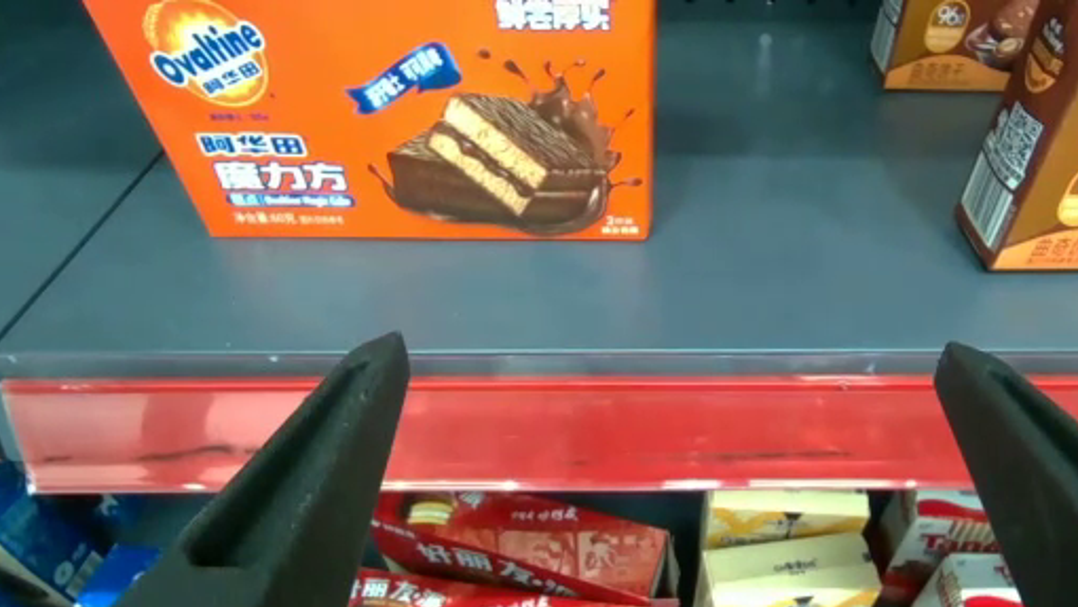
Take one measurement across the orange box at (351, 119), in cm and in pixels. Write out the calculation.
Real size ≈ 19.3 cm
Edges: (151, 119), (652, 119)
Apparent size = 652 − 151 = 501 px
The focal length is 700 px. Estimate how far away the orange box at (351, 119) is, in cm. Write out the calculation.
Depth = focal length × real size / apparent size = 700 × 19.3 / 501 = 27.0 cm
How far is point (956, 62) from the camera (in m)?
0.377
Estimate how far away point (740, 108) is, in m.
0.370
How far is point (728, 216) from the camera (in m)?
0.304
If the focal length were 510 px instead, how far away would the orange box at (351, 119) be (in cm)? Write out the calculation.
Depth = focal length × real size / apparent size = 510 × 19.3 / 501 = 19.6 cm
